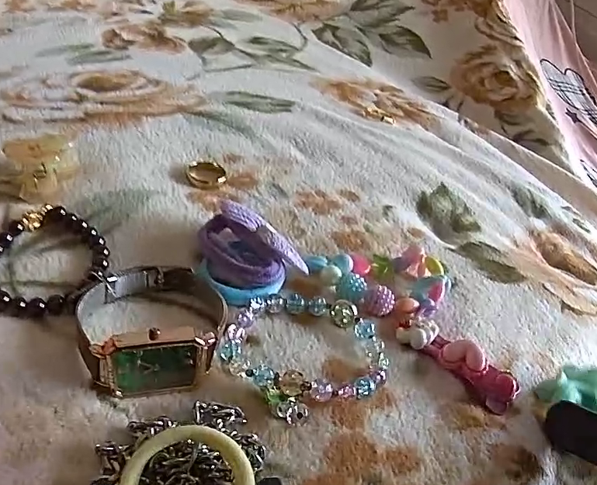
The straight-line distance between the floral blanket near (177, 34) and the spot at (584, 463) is 0.506 meters.
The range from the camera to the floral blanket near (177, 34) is 0.477 meters.
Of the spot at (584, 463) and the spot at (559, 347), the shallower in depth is the spot at (584, 463).
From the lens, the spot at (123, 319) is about 0.171 meters away.
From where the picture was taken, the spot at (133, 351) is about 0.141 meters away.
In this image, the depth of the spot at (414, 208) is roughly 0.309 meters.
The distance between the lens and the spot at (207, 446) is 0.127 meters.
